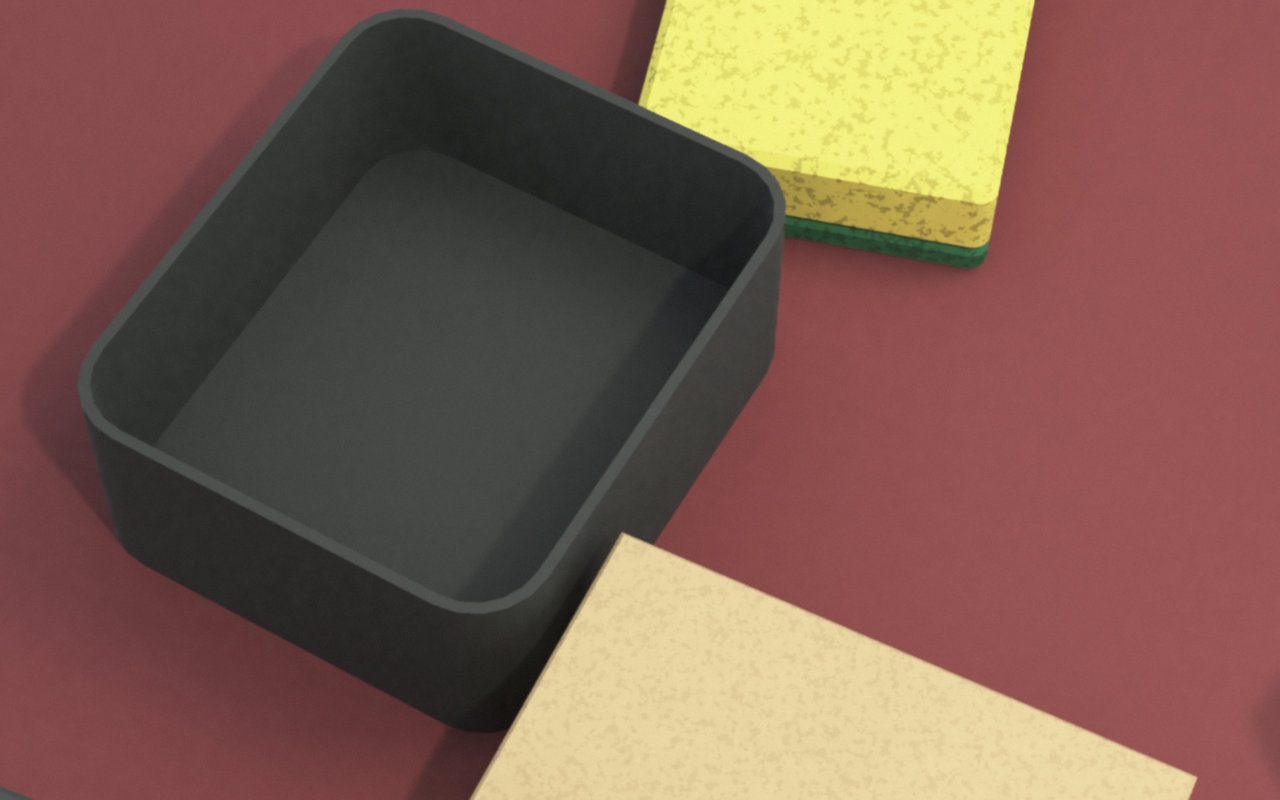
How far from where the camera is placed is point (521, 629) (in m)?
0.51

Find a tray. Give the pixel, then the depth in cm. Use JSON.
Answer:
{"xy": [436, 360], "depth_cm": 57.8}

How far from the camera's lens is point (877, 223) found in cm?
58.7

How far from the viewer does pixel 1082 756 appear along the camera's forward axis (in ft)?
1.62

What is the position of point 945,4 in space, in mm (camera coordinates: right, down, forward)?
(59, -77, 598)

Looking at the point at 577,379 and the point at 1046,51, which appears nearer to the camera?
the point at 577,379

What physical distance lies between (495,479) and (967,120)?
11.3 cm

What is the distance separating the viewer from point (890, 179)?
0.58 m

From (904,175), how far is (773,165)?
0.97 inches

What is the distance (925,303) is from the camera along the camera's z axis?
58.9cm

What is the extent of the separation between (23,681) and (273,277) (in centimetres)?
9.2

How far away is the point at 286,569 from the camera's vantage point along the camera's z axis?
20.63 inches

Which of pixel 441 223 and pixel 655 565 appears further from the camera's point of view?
pixel 441 223

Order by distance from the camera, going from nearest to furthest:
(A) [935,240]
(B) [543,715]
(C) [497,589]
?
(B) [543,715] < (C) [497,589] < (A) [935,240]

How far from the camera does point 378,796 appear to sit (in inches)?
20.95

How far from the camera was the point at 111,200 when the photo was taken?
60.1 centimetres

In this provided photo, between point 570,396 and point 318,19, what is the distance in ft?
0.35

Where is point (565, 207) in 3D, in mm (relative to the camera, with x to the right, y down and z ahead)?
(-14, -37, 596)
